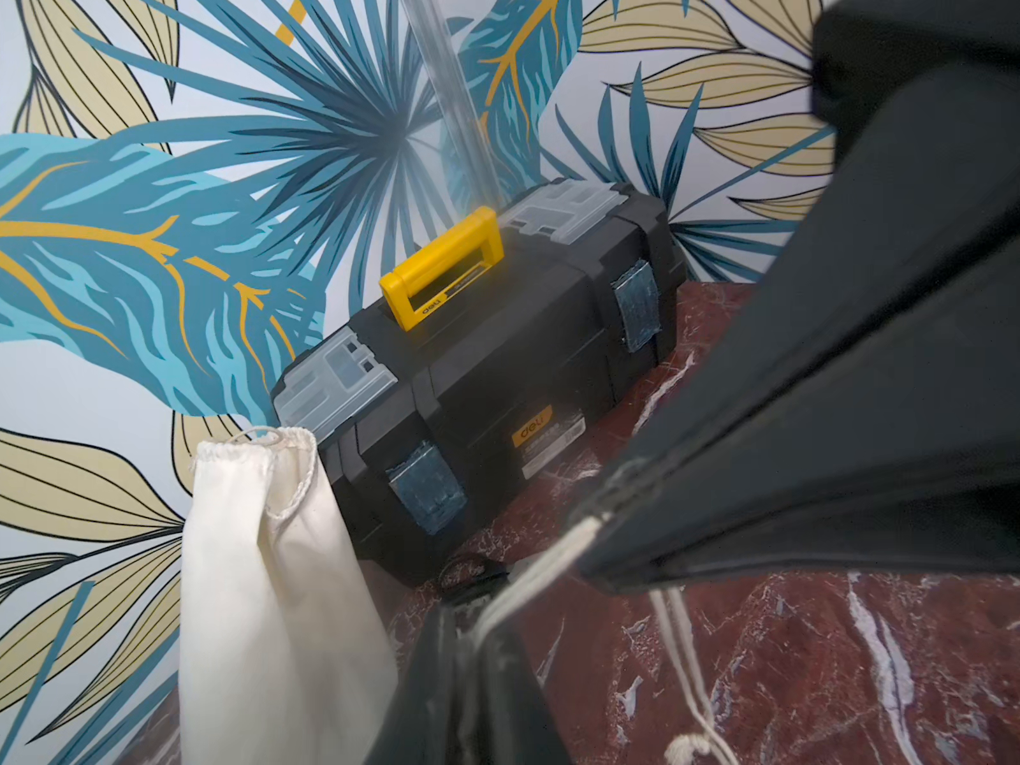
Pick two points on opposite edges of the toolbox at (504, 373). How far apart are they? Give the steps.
Actual size ≈ 24.5 cm
Edges: (402, 263), (571, 445)
Size in the image = √((571 − 402)² + (445 − 263)²) = 248 px
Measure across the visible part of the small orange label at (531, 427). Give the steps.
Actual size ≈ 4.8 cm
Edges: (513, 442), (552, 411)
Size in the image = √((552 − 513)² + (442 − 411)²) = 50 px
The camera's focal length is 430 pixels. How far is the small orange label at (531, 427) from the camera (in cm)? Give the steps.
Distance from the camera = focal length × actual size / size in the image = 430 × 4.8 / 50 = 41.3 cm
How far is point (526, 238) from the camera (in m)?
0.43
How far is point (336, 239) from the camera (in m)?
0.55
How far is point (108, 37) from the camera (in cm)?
36.6
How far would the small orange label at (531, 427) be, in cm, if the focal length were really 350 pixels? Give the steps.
Distance from the camera = focal length × actual size / size in the image = 350 × 4.8 / 50 = 33.6 cm
